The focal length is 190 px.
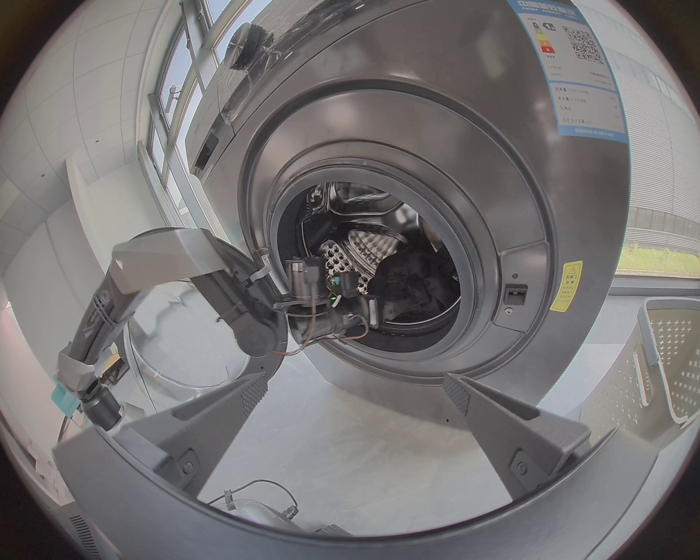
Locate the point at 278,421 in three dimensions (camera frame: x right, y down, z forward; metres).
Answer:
(-0.258, 0.505, 0.556)

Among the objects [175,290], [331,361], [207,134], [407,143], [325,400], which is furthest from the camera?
[325,400]

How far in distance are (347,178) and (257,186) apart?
0.146m

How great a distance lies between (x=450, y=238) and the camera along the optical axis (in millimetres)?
150

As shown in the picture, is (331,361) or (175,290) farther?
(331,361)

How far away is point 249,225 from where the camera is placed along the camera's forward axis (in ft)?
0.979

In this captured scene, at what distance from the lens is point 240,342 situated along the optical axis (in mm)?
220

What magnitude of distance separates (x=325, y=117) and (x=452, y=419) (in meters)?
0.582

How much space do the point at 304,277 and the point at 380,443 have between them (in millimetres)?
507

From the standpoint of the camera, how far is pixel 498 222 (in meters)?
0.121

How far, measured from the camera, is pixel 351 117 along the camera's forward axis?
4.94 inches

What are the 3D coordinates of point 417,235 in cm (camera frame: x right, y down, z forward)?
(16.5, -11.1, 45.0)

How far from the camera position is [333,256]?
588 mm

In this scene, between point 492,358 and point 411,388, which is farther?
point 411,388

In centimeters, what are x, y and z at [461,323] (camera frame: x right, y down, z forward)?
(12.6, 5.0, 19.5)

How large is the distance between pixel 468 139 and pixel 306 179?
0.156 metres

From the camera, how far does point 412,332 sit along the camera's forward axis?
32.6 cm

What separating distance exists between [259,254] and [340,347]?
10.13 inches

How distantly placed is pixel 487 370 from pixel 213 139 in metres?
0.513

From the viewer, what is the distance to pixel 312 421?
20.84 inches

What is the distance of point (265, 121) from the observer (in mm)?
156

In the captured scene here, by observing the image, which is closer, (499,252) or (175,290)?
(499,252)

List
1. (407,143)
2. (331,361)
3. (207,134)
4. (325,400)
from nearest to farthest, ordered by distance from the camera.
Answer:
1. (407,143)
2. (207,134)
3. (331,361)
4. (325,400)
